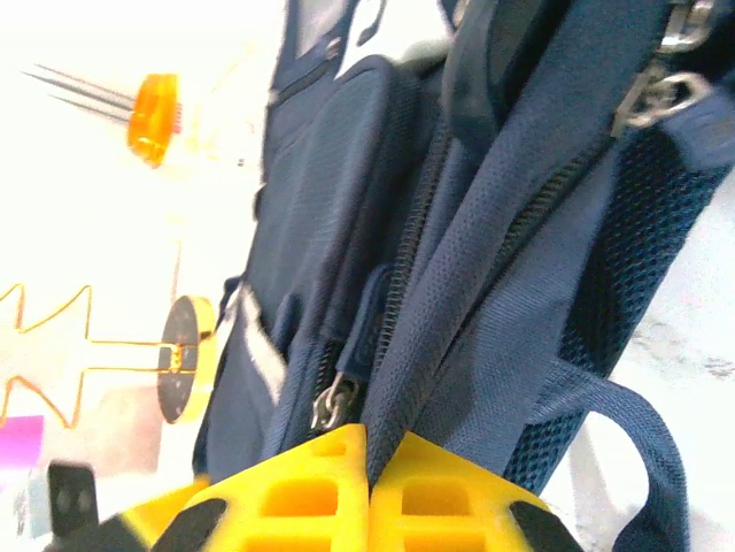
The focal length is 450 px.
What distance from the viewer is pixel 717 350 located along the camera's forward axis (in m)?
0.155

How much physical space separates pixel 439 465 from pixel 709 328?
137mm

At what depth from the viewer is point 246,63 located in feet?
1.842

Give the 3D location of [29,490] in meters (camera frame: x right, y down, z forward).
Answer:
(-0.176, 0.110, 0.233)

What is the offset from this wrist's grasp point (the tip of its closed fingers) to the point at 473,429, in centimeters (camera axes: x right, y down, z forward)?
(2.5, 0.0, 1.6)

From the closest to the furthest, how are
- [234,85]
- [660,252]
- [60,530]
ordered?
[660,252]
[60,530]
[234,85]

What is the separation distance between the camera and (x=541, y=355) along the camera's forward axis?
11.1cm

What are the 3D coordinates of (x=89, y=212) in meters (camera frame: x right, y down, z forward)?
(-0.409, -0.099, 0.658)

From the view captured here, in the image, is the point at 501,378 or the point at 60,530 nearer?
the point at 501,378

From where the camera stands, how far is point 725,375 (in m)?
0.152

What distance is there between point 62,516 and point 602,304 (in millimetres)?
275

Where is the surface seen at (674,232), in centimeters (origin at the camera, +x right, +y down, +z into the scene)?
(9.0, -1.4, 13.1)

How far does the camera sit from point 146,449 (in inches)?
26.08

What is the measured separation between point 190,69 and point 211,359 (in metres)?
0.398

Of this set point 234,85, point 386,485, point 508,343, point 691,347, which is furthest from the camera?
point 234,85

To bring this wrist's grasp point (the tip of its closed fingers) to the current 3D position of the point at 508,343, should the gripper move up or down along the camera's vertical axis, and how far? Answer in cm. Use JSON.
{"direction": "up", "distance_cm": 2.1}

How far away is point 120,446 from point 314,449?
690 mm

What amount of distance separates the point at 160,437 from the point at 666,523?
68.6cm

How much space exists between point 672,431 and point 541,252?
0.107 m

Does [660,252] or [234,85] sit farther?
[234,85]

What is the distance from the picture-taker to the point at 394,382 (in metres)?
0.078

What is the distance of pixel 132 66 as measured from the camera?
605 millimetres

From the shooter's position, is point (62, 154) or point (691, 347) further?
point (62, 154)

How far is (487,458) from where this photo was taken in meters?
0.112

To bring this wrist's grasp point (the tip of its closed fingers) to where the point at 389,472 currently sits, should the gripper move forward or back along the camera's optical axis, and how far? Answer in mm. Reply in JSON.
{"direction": "back", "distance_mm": 21}

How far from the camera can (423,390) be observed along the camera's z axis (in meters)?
0.078

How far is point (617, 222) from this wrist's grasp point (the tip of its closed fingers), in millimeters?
101
